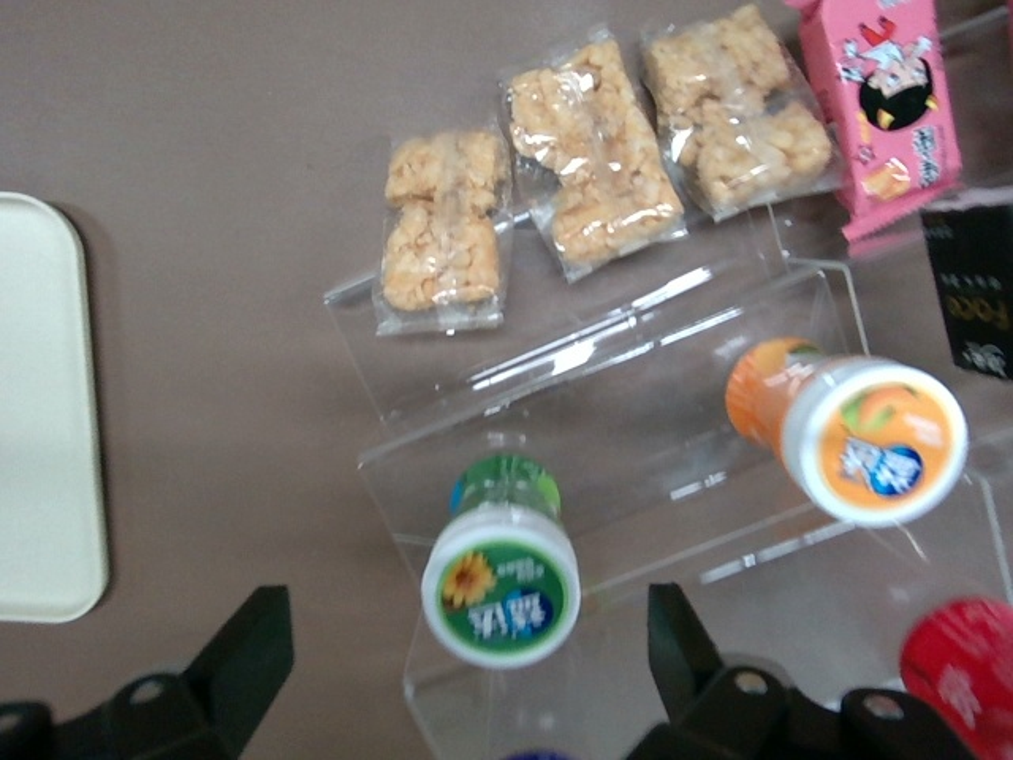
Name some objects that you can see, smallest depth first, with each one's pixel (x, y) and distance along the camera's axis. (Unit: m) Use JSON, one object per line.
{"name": "red round container", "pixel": [958, 659], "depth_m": 0.211}
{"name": "black snack package", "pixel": [969, 236], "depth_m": 0.236}
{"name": "pink snack package", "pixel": [876, 73], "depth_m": 0.274}
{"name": "clear acrylic display stand", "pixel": [613, 380], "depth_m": 0.367}
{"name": "white tray", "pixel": [53, 539], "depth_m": 0.389}

